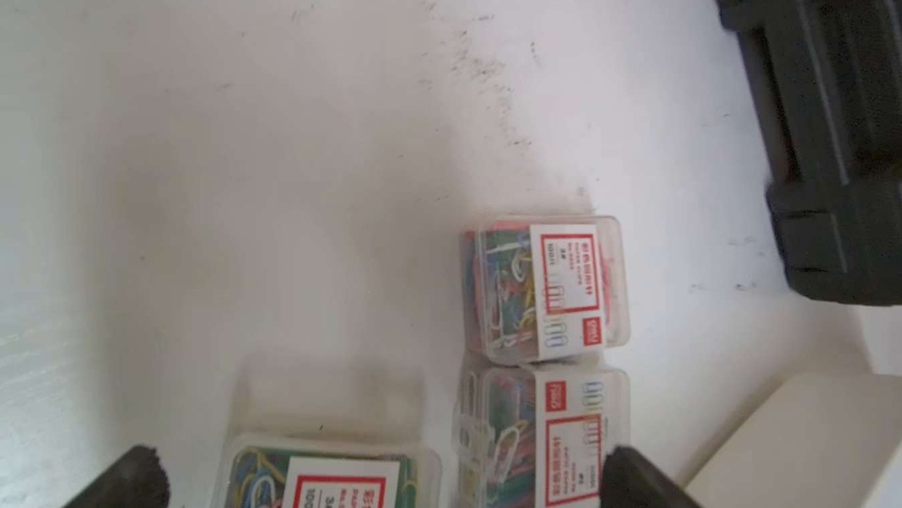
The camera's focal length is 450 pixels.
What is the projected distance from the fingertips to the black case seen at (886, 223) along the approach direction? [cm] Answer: approximately 14.6 cm
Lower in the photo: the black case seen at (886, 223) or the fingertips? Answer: the fingertips
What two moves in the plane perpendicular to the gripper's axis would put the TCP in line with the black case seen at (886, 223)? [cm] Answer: right by 26.2 cm / down by 2.0 cm
